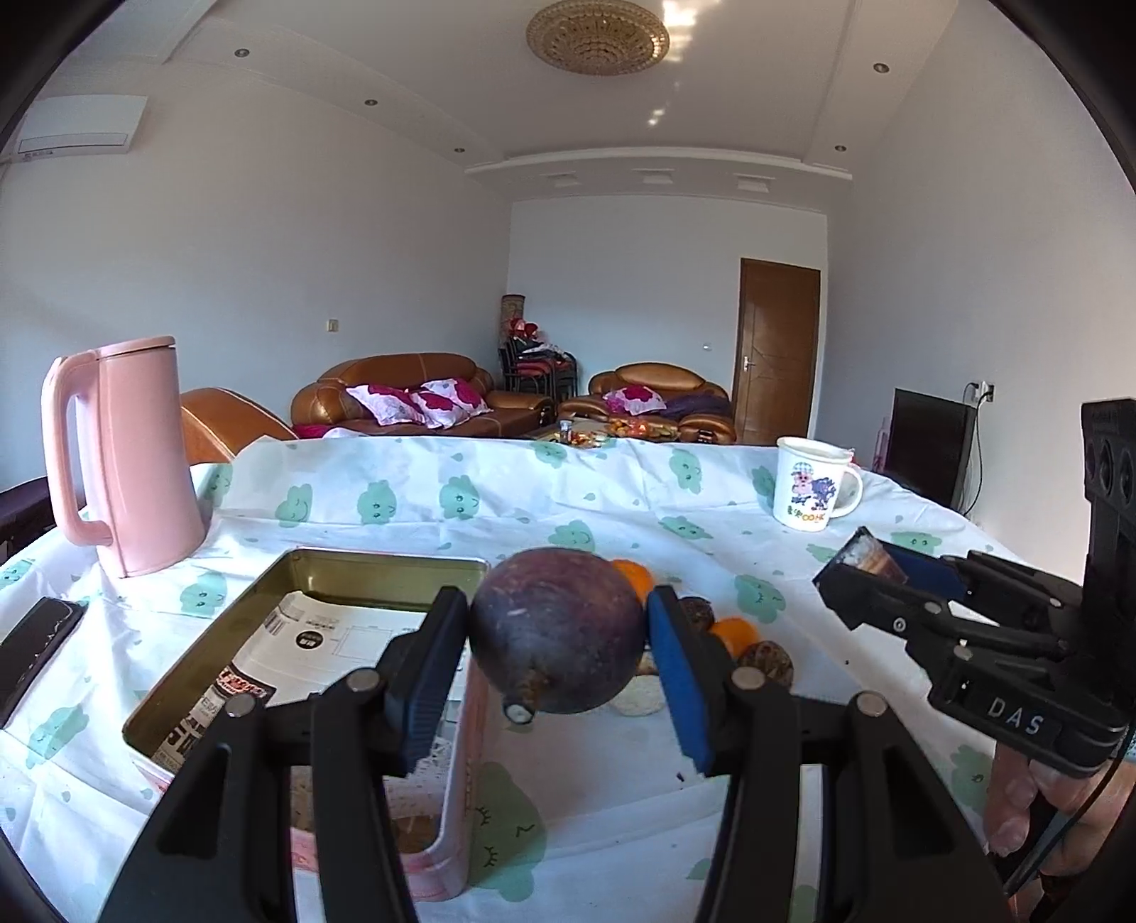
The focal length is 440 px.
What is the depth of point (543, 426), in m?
3.739
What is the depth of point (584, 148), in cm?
309.9
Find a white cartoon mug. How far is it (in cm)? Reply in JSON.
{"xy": [810, 469], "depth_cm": 43.8}
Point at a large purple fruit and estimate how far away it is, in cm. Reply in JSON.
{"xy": [558, 626], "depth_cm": 10.1}
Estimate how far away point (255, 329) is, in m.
2.034
